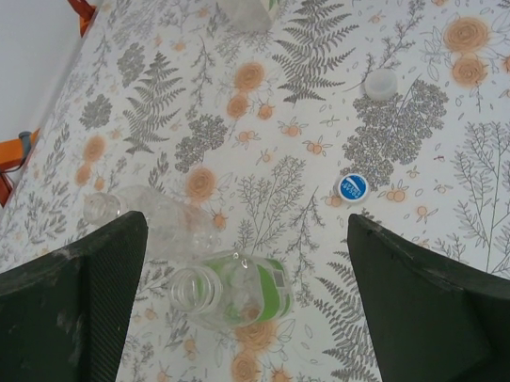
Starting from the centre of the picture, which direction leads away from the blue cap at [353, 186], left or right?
left
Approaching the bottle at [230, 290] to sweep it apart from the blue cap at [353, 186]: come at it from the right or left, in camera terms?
right
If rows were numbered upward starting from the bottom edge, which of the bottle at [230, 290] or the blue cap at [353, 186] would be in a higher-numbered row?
the blue cap
